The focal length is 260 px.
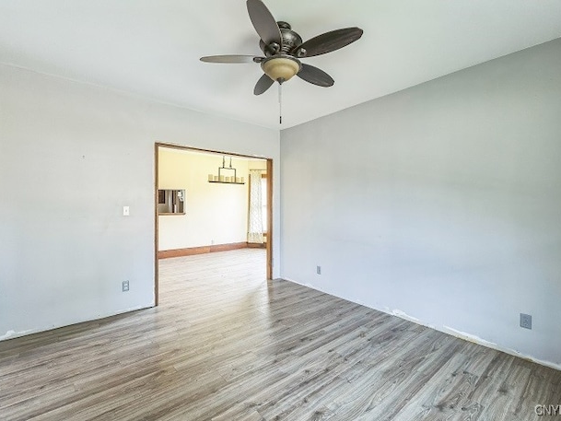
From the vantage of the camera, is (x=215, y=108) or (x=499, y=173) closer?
(x=499, y=173)

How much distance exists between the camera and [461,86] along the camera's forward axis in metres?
2.49

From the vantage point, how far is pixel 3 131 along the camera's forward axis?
2344 millimetres

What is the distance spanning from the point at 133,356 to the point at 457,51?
377 centimetres

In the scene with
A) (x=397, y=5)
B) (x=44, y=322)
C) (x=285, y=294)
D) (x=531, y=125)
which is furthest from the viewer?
(x=285, y=294)

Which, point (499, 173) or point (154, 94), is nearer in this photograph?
point (499, 173)

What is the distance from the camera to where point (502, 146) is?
227 centimetres

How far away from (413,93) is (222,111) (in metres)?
2.35

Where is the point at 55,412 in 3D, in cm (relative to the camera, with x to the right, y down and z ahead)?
(-139, 125, 157)

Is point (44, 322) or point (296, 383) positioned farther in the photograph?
point (44, 322)

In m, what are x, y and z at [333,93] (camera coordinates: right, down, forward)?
(0.61, -1.35, 2.97)

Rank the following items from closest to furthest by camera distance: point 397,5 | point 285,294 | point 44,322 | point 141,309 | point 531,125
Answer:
1. point 397,5
2. point 531,125
3. point 44,322
4. point 141,309
5. point 285,294

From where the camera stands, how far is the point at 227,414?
157 centimetres

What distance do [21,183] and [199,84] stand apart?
1971 millimetres

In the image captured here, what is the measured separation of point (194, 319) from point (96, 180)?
1901 millimetres

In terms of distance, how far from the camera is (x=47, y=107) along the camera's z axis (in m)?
2.54

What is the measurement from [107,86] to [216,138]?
137cm

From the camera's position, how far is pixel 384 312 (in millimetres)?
3088

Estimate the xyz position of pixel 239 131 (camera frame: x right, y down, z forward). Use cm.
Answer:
(-63, -122, 395)

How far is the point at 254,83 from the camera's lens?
107 inches

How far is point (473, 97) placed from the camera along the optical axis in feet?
7.94

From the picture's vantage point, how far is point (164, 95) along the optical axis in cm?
302

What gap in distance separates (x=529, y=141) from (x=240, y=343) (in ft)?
9.94
